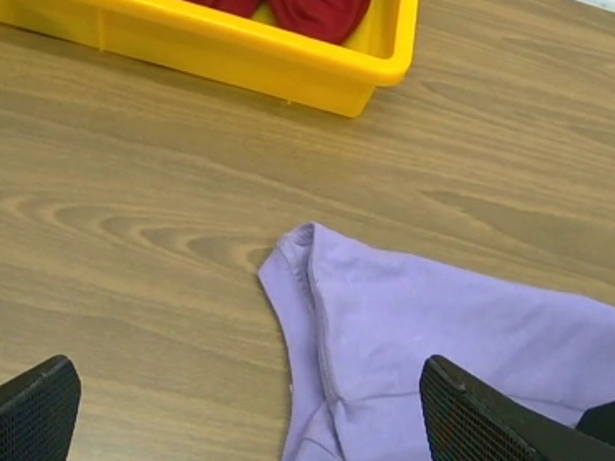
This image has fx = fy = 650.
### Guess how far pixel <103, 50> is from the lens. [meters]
0.425 m

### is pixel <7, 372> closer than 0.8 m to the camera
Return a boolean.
true

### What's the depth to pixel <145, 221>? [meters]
0.378 m

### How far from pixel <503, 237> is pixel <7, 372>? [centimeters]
31.0 cm

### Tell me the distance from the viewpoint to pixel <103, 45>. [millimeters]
419 mm

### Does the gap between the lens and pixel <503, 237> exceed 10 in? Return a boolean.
true

